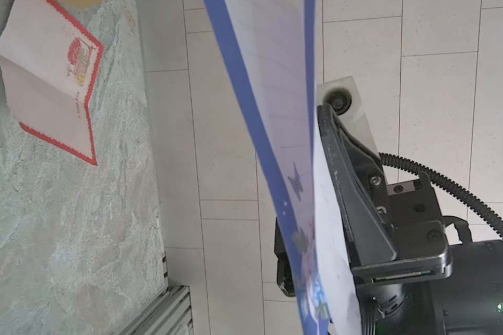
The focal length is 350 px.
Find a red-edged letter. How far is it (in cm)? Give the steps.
Position in the image: (53, 75)
Edges: (1, 72), (97, 77)
Size in the image = sqrt((97 - 1)^2 + (77 - 72)^2) = 96 px
Actual size: about 11.5 cm
Distance = focal length * actual size / size in the image = 350 * 11.5 / 96 = 41.9 cm
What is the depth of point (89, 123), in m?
0.461
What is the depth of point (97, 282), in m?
0.480
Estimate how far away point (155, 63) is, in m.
0.636
